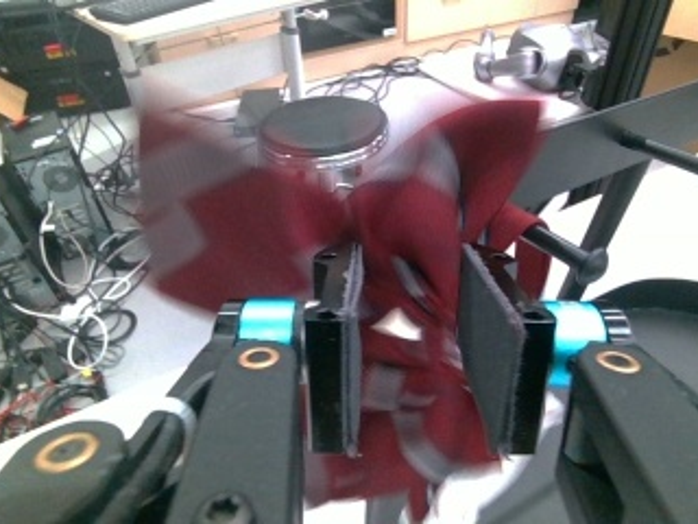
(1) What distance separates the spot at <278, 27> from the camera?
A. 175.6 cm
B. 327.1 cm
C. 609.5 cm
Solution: A
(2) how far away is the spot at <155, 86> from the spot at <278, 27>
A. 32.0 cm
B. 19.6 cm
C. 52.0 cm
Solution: C
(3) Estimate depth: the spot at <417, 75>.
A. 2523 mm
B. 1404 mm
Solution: A
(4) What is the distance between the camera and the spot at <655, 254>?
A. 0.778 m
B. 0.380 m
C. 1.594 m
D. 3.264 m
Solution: B
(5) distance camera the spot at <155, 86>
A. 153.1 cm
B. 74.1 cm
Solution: A
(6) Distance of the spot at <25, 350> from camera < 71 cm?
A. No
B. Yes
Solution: A
